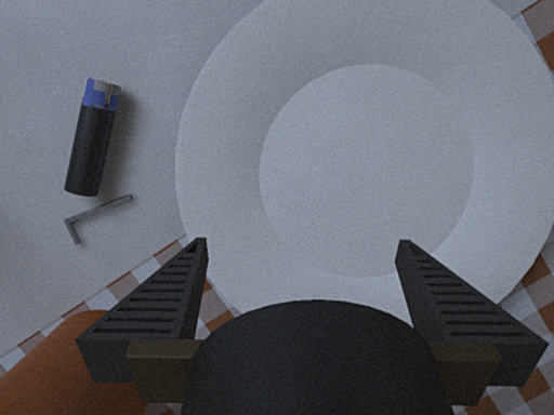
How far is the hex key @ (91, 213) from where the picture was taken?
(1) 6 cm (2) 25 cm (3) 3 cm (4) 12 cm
2
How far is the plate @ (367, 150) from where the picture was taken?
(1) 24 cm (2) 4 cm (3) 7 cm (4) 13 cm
1
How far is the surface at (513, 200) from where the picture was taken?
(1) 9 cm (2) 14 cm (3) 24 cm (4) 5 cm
3
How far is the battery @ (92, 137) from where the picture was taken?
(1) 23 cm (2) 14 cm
1
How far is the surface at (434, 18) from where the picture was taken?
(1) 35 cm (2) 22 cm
2
